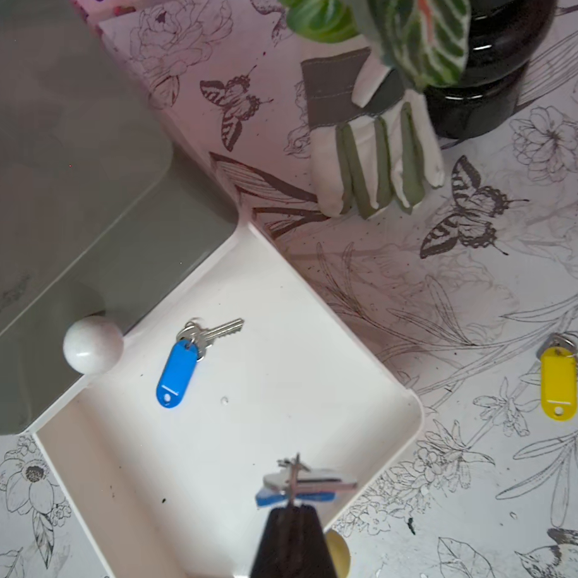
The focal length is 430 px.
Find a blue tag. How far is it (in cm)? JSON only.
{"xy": [185, 353], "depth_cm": 31.4}
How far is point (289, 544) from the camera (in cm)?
8.1
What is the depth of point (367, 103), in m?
0.393
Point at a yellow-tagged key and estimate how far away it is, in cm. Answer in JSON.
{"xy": [560, 403], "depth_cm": 30.6}
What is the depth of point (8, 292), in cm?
21.2
